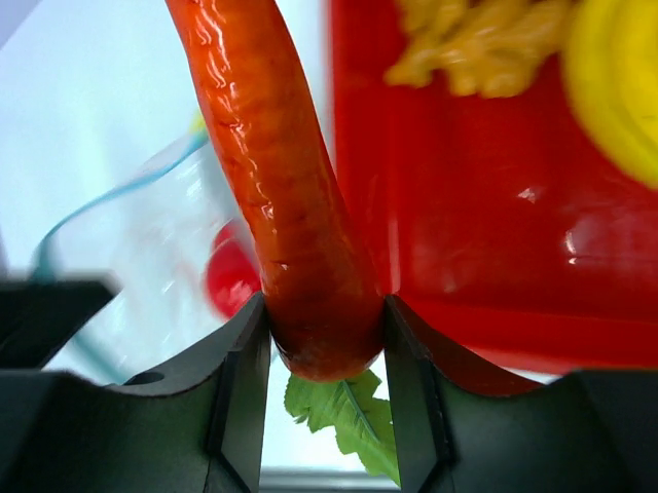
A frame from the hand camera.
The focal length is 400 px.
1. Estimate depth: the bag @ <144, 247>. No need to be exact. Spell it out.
Five hundred thirty-three millimetres.
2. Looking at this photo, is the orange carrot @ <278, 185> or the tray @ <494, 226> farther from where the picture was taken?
The tray.
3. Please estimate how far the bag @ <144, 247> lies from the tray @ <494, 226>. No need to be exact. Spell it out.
Four hundred thirty-five millimetres.
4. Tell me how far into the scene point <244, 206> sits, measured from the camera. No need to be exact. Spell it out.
One hundred sixteen millimetres.
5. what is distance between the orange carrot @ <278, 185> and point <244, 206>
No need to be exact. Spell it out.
Thirteen millimetres.
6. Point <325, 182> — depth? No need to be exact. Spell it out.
One hundred sixteen millimetres.
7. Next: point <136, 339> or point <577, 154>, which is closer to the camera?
Point <577, 154>.
